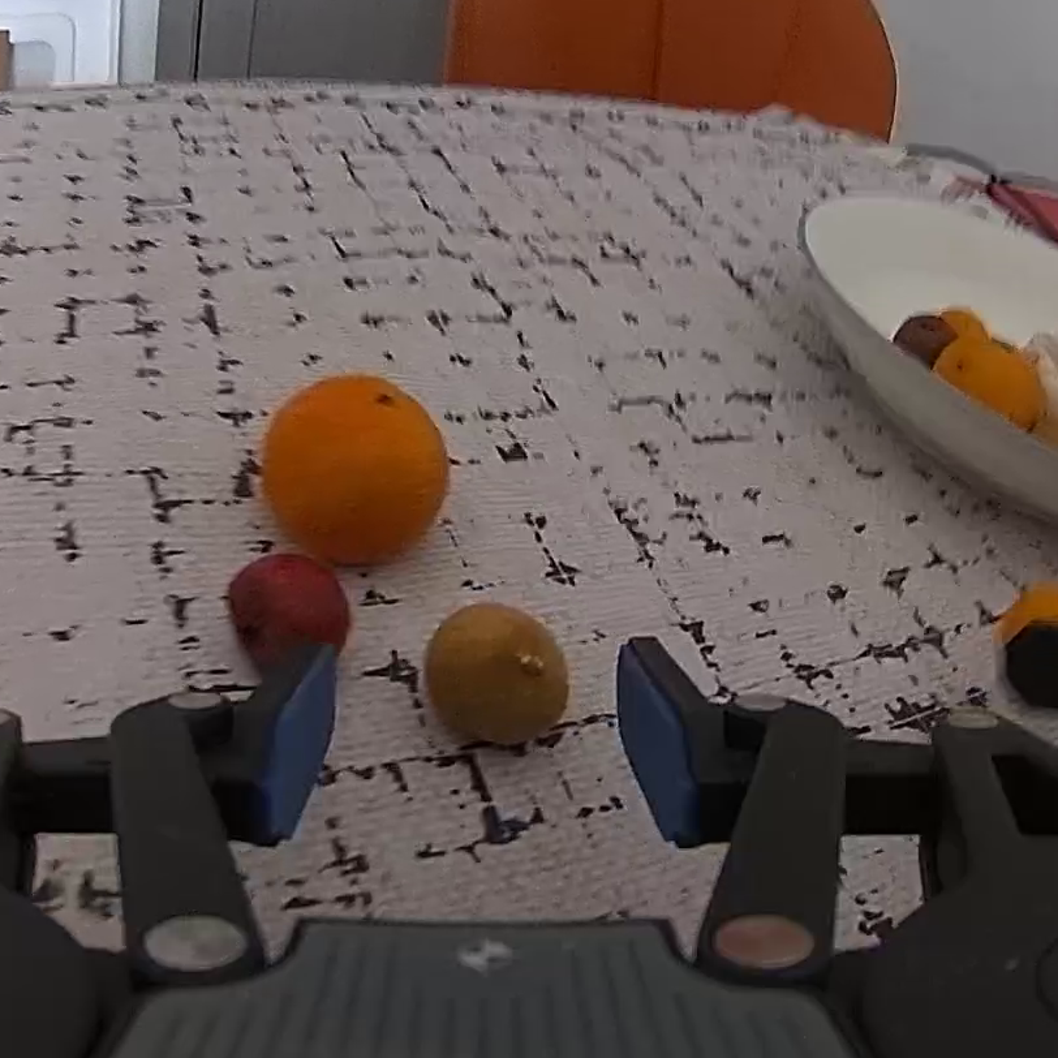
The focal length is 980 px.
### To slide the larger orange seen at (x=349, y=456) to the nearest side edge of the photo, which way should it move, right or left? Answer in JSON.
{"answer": "left"}

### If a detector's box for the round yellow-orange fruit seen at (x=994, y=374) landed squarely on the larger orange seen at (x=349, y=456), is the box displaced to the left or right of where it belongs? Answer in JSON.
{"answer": "left"}

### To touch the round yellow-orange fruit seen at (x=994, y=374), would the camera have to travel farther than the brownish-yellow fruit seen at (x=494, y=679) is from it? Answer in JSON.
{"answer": "yes"}

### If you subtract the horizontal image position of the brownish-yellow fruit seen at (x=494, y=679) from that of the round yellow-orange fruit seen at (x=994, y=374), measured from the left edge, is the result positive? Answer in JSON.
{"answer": "yes"}

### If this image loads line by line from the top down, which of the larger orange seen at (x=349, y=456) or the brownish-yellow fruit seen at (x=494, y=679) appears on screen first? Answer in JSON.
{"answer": "the larger orange"}

